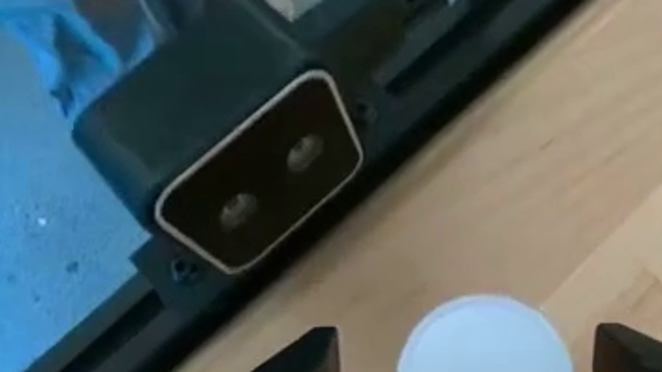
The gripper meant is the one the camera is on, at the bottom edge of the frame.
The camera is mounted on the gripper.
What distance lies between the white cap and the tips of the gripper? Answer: ~0.7 inches
